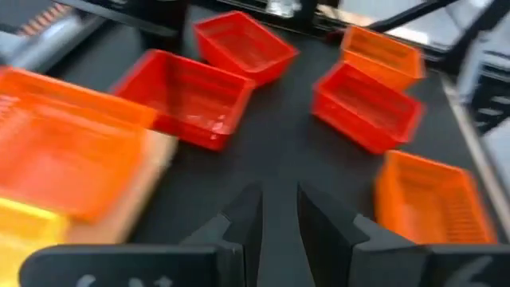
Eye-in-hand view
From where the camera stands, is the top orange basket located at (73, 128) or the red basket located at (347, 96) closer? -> the top orange basket
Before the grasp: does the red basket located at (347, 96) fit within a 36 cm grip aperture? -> yes
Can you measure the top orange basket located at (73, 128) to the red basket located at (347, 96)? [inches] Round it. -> 17 in
